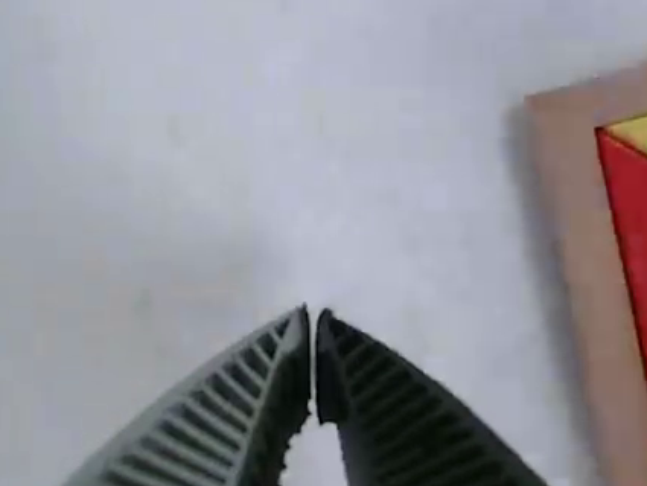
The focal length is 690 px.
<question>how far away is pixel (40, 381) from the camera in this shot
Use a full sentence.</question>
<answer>From the lens, pixel (40, 381) is about 15.7 centimeters away.</answer>
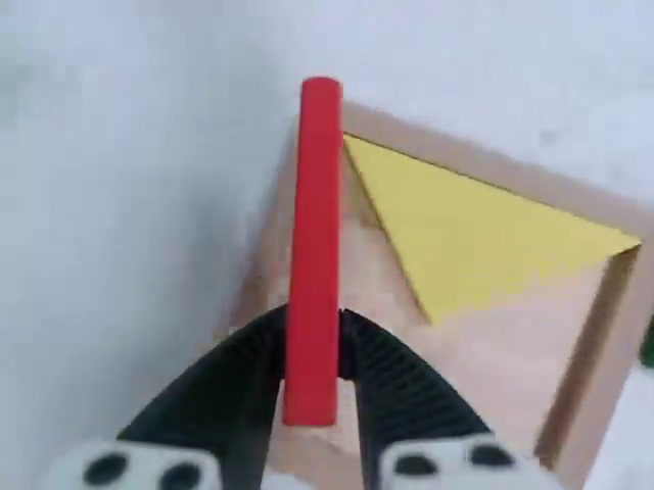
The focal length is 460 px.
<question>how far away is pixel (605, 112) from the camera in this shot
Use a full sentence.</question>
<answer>From the lens, pixel (605, 112) is about 16.3 centimeters away.</answer>
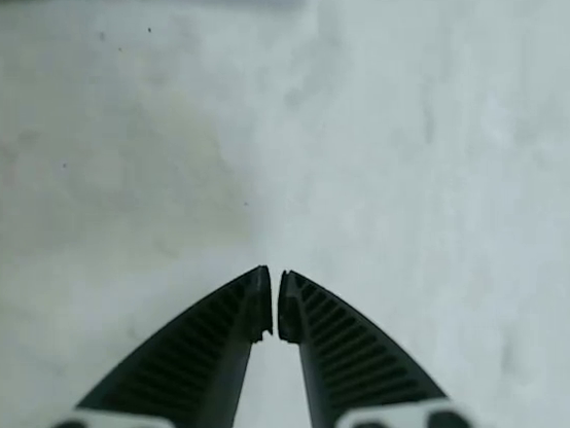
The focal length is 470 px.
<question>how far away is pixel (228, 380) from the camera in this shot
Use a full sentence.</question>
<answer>From the lens, pixel (228, 380) is about 9.8 centimeters away.</answer>
